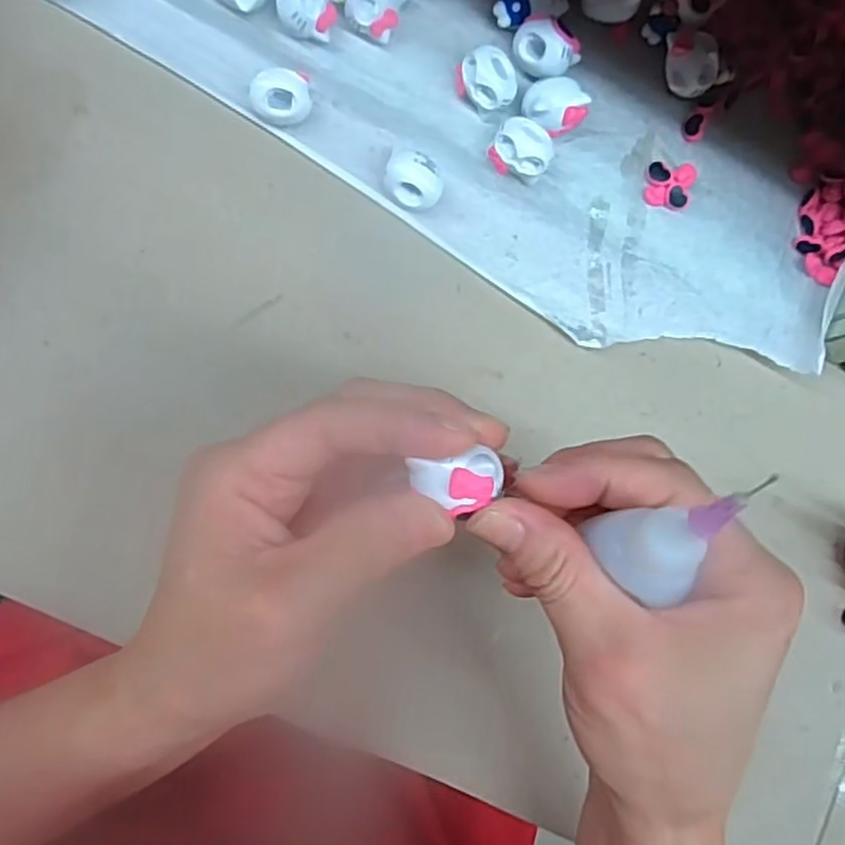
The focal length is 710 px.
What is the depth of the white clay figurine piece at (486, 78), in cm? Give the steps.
Edge pixels: (486, 45), (486, 112)
True size ≈ 2.8 cm
Size in pixels = 112 - 45 = 67 px
Depth = focal length · true size / size in pixels = 710 · 2.8 / 67 = 29.7 cm
